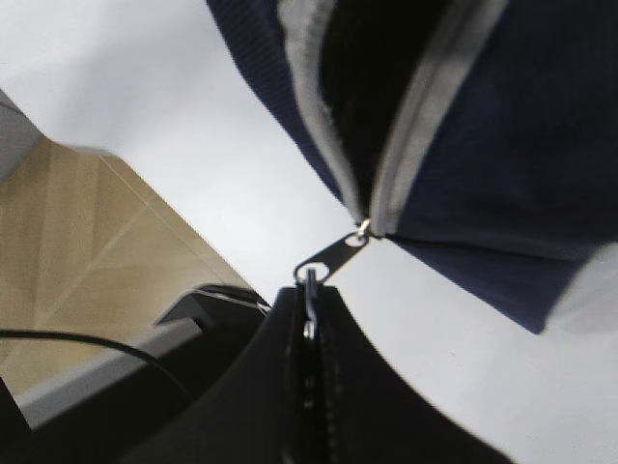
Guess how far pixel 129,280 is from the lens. 1.105 metres
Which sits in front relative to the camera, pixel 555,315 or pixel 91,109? pixel 555,315
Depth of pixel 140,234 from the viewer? 1.124 metres
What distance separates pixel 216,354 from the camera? 0.781 metres
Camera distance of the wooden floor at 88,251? 1.159 metres
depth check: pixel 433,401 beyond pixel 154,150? nope
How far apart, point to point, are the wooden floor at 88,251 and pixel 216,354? 0.558 metres
